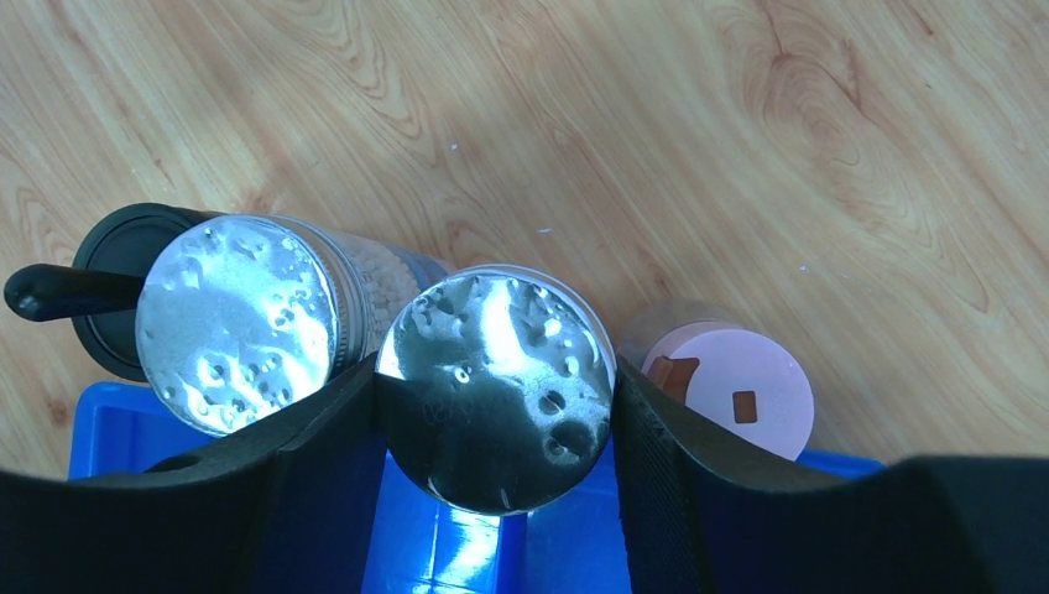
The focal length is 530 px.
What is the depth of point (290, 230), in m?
0.13
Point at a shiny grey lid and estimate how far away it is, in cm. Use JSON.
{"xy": [238, 302], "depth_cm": 12.9}
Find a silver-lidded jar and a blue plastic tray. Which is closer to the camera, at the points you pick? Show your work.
Silver-lidded jar: at (496, 355), depth: about 11.8 cm
Blue plastic tray: at (449, 551), depth: about 27.0 cm
Comparison: 11.8 < 27.0
Closer to the camera: silver-lidded jar
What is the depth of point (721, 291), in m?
0.26
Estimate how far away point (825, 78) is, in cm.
25.0
